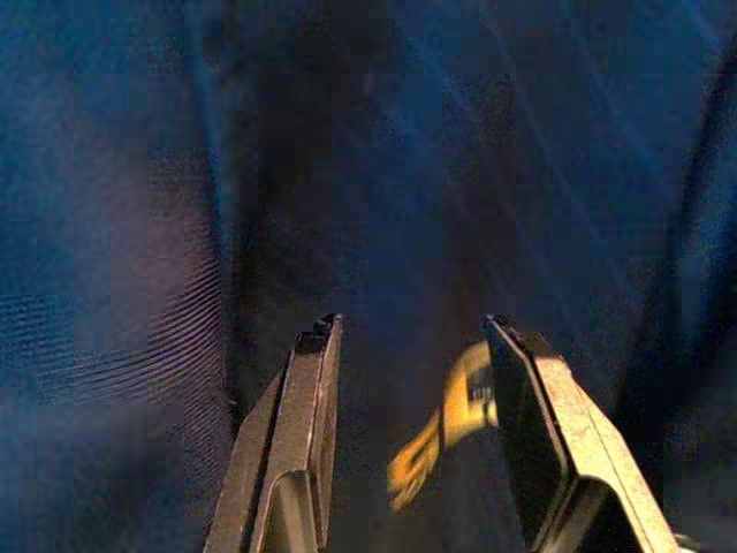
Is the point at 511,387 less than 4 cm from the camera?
no
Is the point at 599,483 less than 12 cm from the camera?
yes
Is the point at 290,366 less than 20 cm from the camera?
yes
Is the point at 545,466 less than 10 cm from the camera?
yes
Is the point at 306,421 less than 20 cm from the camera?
yes
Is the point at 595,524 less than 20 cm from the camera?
yes
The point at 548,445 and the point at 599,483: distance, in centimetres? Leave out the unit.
0.9
